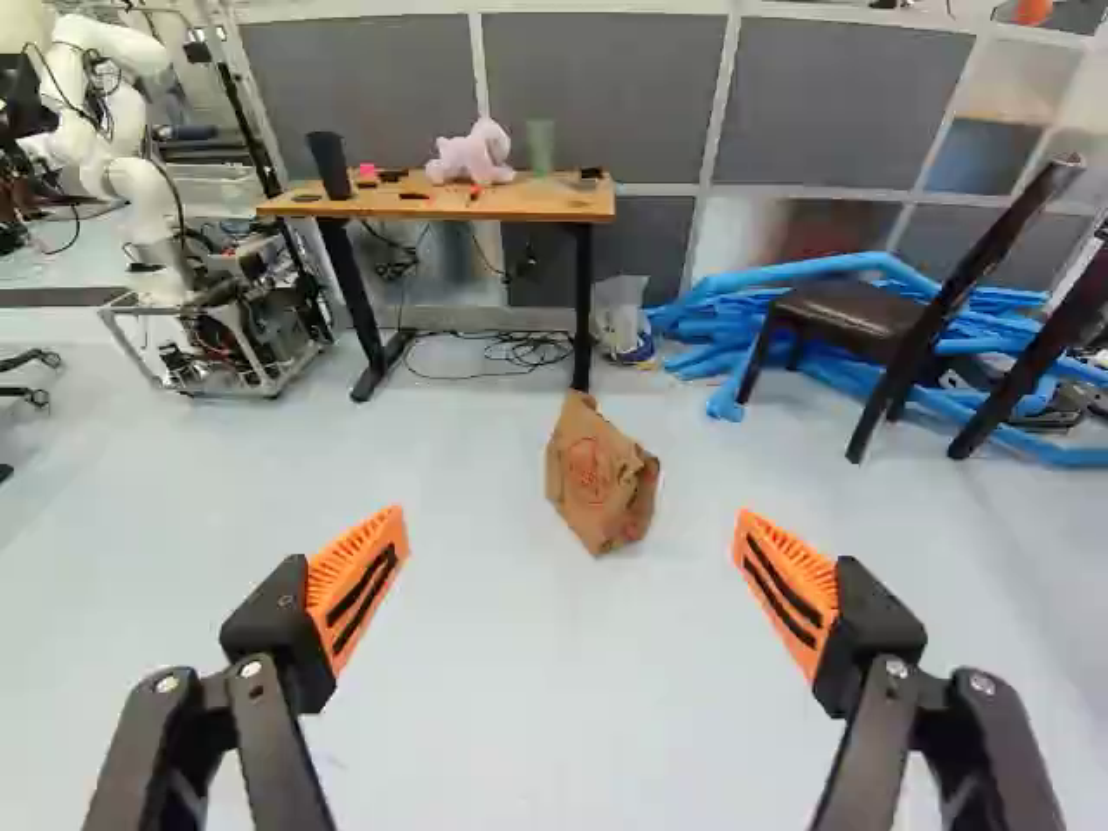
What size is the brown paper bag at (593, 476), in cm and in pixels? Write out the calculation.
Real span ~ 36.6 cm
Opposite edges: (551, 437), (647, 527)
Span in pixels = sqrt((647 - 551)**2 + (527 - 437)**2) = 132 px
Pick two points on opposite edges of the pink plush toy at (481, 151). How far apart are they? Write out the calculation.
Real span ~ 22.8 cm
Opposite edges: (438, 151), (508, 151)
Span in pixels = 508 - 438 = 70 px
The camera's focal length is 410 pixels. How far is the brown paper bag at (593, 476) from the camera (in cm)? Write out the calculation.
Depth = focal length * real span / span in pixels = 410 * 36.6 / 132 = 113.7 cm
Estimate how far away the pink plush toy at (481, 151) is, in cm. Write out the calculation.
Depth = focal length * real span / span in pixels = 410 * 22.8 / 70 = 133.5 cm
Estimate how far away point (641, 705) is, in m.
0.87
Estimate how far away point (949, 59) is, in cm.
133.0
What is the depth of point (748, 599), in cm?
104.7
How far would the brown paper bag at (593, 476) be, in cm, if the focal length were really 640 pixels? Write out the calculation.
Depth = focal length * real span / span in pixels = 640 * 36.6 / 132 = 177.5 cm
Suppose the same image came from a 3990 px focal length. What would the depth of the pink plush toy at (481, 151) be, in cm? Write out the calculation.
Depth = focal length * real span / span in pixels = 3990 * 22.8 / 70 = 1299.6 cm
